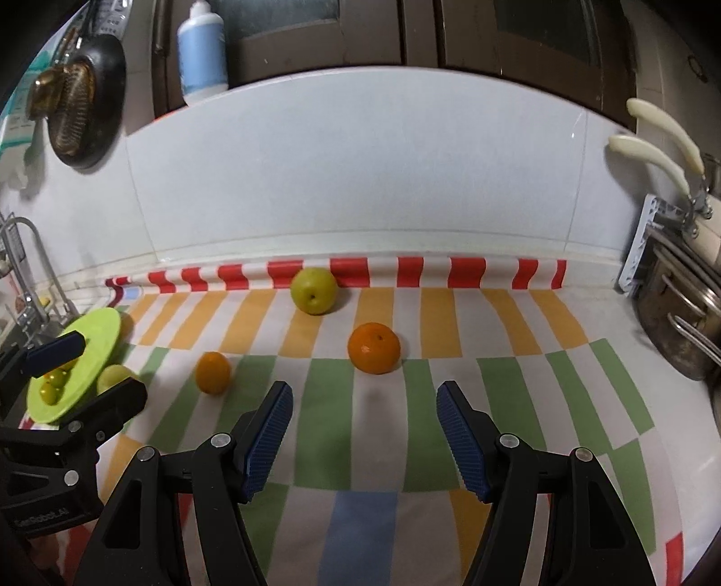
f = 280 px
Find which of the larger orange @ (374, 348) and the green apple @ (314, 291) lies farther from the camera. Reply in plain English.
It's the green apple.

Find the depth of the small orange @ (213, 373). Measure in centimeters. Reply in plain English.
19.9 cm.

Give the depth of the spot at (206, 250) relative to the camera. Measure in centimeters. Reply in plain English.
Depth: 32.6 cm.

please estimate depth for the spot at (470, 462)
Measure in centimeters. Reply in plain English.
7.3 cm or so.

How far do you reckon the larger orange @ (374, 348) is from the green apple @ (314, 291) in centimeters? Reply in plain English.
They're about 9.2 cm apart.

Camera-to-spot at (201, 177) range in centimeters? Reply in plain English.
26.5 cm, roughly.

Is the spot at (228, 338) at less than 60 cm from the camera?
Yes.

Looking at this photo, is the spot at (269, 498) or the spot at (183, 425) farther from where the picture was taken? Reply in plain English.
Probably the spot at (183, 425).

